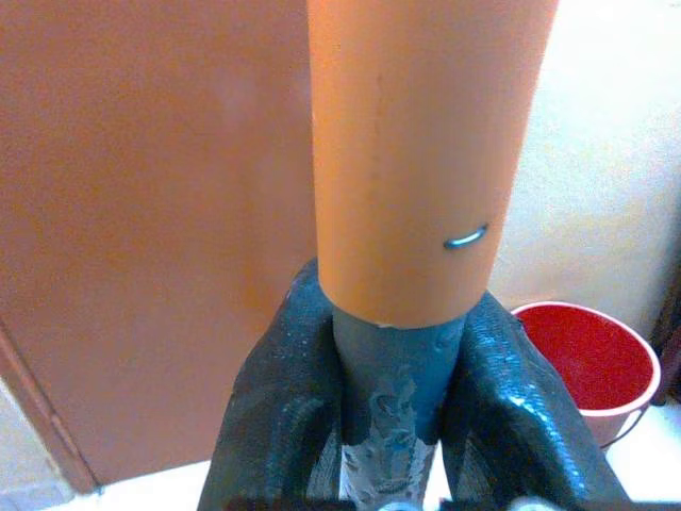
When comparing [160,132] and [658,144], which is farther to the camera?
[658,144]

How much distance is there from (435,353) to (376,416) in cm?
1.7

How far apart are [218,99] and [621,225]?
0.777m

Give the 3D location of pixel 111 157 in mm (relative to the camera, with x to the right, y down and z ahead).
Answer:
(-311, -128, 558)

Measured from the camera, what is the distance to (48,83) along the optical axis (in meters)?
0.499

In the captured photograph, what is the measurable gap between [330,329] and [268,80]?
0.551 m

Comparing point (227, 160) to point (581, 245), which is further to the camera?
point (581, 245)

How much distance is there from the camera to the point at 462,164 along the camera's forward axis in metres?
0.052

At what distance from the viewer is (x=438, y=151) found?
0.167 feet

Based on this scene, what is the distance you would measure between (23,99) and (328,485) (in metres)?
0.616

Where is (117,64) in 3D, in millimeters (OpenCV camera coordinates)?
(-275, -225, 506)

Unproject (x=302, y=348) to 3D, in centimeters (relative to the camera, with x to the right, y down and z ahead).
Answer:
(-0.7, 1.4, 6.5)

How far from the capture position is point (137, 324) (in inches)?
27.45

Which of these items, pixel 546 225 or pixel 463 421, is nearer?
pixel 463 421

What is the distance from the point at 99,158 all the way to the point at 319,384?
607 mm

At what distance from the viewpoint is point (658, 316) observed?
1012 millimetres

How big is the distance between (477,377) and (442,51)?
0.044 metres

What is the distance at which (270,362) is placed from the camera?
6.4cm

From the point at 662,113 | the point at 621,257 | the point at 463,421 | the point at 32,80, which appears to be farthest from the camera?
the point at 621,257

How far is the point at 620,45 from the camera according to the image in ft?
2.125

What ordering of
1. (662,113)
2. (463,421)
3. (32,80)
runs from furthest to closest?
(662,113), (32,80), (463,421)

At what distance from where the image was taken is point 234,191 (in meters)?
0.620

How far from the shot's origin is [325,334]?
2.65 inches
